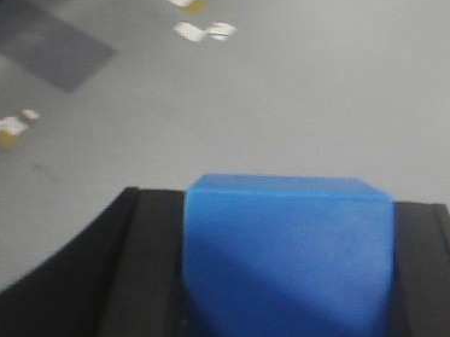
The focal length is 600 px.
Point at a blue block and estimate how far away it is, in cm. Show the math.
Pixel: (290, 254)
Edge pixels: (186, 288), (389, 293)
Apparent size = sqrt((389 - 186)^2 + (293 - 288)^2) = 203 px
True size: about 3.3 cm
Depth = focal length * true size / apparent size = 600 * 3.3 / 203 = 9.8 cm
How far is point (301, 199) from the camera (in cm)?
10.0
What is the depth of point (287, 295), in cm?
10.1
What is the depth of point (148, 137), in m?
1.12
